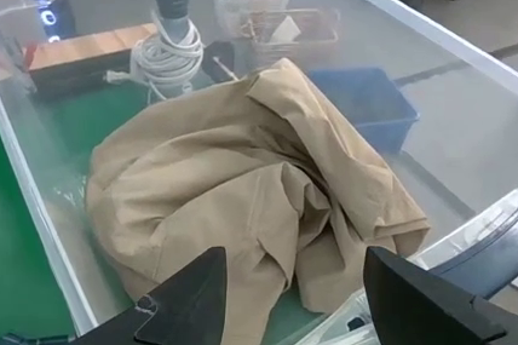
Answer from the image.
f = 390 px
[request] What's the approach distance from the fingertips to the beige garment at pixel <245, 183>?
[reply] 222mm
[request] Sideways distance, fingertips to the beige garment at pixel <245, 183>?
[reply] 30mm left
